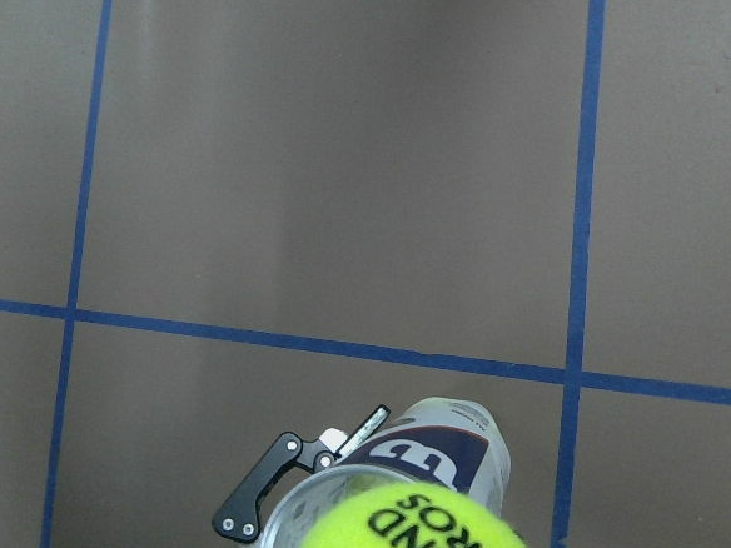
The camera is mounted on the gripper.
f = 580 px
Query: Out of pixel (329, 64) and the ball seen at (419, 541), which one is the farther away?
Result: Pixel (329, 64)
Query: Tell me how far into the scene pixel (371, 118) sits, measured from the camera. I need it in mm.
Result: ~421 millimetres
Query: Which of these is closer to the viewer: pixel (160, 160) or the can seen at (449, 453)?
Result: The can seen at (449, 453)
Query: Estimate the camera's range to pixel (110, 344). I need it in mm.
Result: ~472 millimetres
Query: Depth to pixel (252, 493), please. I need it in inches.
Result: ~11.4 inches
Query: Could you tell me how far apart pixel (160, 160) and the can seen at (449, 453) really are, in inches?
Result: ~13.8 inches
